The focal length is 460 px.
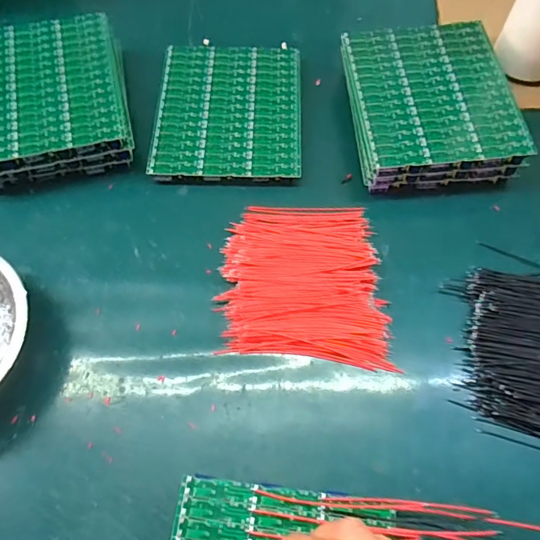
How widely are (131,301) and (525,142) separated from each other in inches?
12.62

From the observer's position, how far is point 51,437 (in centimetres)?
29.8

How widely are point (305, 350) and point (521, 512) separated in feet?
0.528

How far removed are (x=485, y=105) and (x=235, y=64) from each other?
0.221 m

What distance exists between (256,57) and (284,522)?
1.260ft

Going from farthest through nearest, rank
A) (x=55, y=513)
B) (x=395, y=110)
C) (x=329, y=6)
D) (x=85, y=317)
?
1. (x=329, y=6)
2. (x=395, y=110)
3. (x=85, y=317)
4. (x=55, y=513)

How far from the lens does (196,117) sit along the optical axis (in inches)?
15.71

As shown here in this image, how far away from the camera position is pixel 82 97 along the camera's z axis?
373mm

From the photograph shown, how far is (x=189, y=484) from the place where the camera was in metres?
0.273

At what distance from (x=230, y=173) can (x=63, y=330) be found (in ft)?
0.575

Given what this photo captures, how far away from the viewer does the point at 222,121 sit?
0.398m

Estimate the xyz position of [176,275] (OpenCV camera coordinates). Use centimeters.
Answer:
(-7.1, 0.4, 34.9)

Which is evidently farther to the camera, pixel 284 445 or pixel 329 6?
pixel 329 6

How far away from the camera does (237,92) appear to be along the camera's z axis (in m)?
0.413

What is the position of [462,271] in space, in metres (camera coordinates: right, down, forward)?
(0.144, 0.001, 0.344)

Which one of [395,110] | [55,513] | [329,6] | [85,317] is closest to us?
[55,513]

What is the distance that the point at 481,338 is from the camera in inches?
12.52

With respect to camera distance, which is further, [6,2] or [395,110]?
[6,2]

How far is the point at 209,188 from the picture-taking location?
15.07 inches

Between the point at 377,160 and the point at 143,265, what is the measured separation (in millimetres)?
196

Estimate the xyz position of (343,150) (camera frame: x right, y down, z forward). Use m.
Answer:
(0.064, -0.104, 0.396)

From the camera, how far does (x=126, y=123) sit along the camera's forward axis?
371mm
